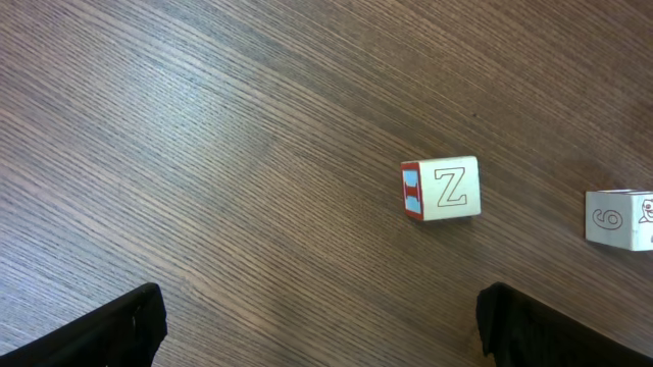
Taking depth into account, the surface at column 634, row 64 and the surface at column 221, row 300 are 11.3 inches apart.
The z-distance from the camera to the surface at column 223, row 179 is 7.2 inches.
Seen from the camera, the surface at column 266, row 233 lies at a depth of 7.4 inches.
From the surface at column 266, row 233 to the surface at column 223, row 179 it is 1.5 inches.
The camera is separated from the surface at column 245, row 194 by 7.3 inches.
As the crow flies, the surface at column 460, row 281 to the surface at column 99, row 167 is 8.5 inches.
The distance from the camera to the surface at column 99, row 167 is 7.0 inches.
